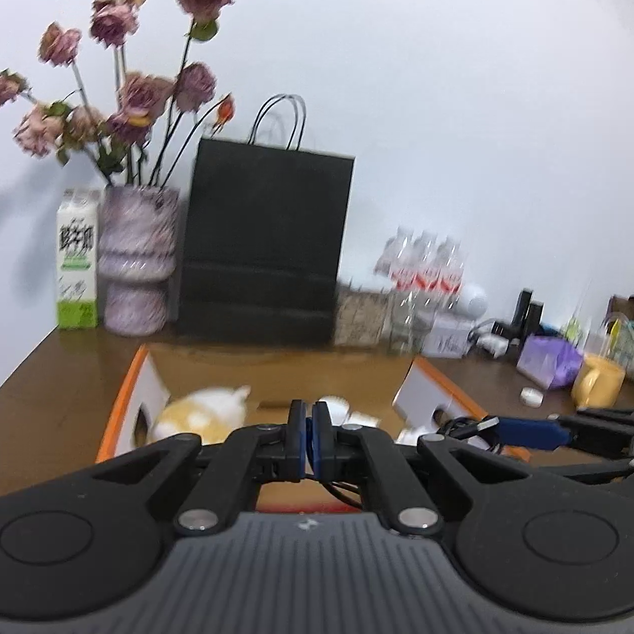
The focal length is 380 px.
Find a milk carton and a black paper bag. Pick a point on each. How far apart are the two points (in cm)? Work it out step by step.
Milk carton: at (79, 259), depth ~ 54.0 cm
Black paper bag: at (265, 242), depth ~ 59.6 cm
Gap in the image plane ~ 31.5 cm
Depth gap = 59.6 - 54.0 = 5.6 cm
Total distance = sqrt(gap in the image plane**2 + depth gap**2) = sqrt(31.5**2 + 5.6**2) = 32.0 cm
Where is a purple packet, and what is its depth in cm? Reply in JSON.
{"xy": [549, 365], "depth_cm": 60.9}
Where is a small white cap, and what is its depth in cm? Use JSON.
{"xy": [531, 395], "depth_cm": 55.2}
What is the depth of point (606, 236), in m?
0.915
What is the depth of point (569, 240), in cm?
87.9
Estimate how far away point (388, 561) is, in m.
0.049
